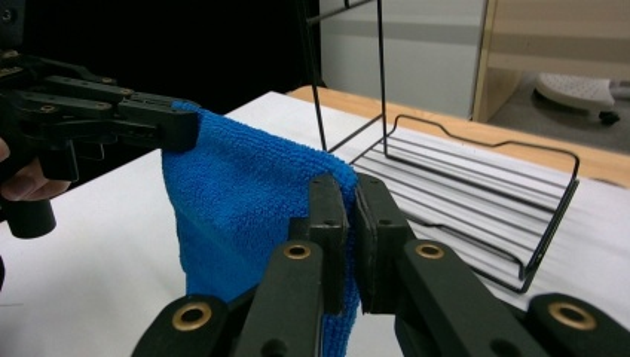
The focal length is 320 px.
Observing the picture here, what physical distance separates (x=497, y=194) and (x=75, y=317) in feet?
1.414

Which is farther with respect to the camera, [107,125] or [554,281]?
[554,281]

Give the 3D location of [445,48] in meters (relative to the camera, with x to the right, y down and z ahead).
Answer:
(0.560, -0.558, 1.367)

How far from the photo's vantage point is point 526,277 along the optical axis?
0.238 m

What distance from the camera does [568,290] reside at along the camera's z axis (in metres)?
0.246

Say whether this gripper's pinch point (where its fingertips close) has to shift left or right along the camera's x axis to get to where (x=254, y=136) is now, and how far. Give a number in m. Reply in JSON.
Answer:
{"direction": "left", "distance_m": 0.038}

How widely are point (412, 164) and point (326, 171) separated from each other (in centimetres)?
30.2

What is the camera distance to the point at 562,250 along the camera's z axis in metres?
0.274

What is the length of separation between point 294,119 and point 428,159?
24.4cm

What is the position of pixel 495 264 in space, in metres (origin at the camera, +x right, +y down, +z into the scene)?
(0.155, 0.072, 0.274)

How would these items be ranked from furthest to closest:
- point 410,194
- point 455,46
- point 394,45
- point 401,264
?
point 394,45 > point 455,46 > point 410,194 > point 401,264

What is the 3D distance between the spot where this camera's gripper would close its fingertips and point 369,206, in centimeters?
2.3

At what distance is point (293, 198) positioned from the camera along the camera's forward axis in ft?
0.443

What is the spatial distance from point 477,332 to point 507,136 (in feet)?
1.540

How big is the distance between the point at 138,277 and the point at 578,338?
357mm

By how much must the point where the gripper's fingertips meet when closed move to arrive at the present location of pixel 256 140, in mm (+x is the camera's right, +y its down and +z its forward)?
(-37, -27, 45)

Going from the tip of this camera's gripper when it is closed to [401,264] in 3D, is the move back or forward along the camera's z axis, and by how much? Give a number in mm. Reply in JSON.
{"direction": "back", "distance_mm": 41}

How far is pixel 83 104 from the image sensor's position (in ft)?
0.533

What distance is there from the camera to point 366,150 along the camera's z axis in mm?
435

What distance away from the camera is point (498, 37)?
1233 millimetres

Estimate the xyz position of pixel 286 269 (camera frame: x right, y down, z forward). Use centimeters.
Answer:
(-0.5, 1.8, 6.4)

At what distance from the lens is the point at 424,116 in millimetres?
529

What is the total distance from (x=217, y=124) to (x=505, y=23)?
1.389 metres

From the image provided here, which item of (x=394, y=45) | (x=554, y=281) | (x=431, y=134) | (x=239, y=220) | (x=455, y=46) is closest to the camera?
(x=239, y=220)

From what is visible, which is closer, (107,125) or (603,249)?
(107,125)

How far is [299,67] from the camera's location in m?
1.720

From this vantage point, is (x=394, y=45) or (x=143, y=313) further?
(x=394, y=45)
